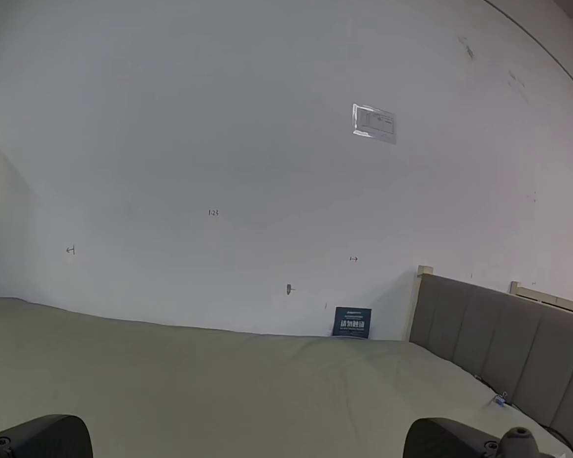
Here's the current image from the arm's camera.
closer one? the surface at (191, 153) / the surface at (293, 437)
The surface at (293, 437) is the nearer one.
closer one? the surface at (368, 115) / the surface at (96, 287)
The surface at (96, 287) is the nearer one.
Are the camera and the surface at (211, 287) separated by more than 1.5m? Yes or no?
no
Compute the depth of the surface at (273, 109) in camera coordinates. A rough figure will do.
That's 1.15m.
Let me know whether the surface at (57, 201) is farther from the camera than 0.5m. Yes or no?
yes
